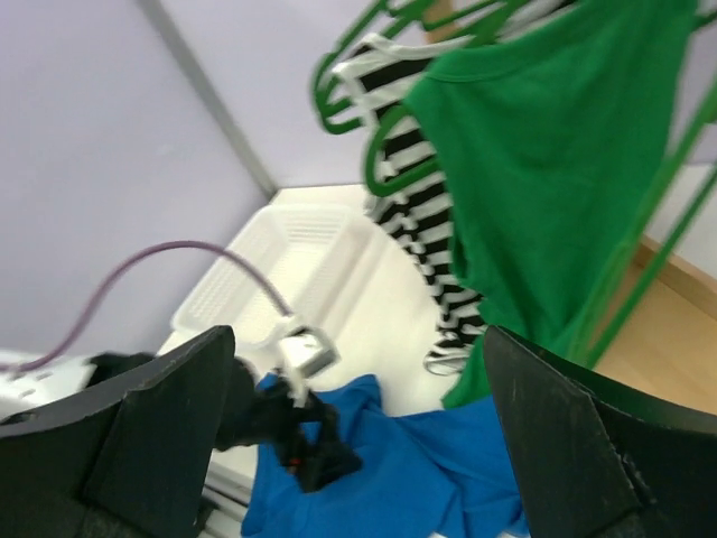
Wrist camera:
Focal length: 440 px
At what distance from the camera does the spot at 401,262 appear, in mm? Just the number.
849
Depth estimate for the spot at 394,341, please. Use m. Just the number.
0.727
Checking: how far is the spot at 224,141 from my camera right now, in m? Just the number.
1.115
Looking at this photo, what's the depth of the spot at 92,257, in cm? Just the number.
86.4
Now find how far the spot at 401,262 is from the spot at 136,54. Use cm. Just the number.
70.4
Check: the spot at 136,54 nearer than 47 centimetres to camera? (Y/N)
N
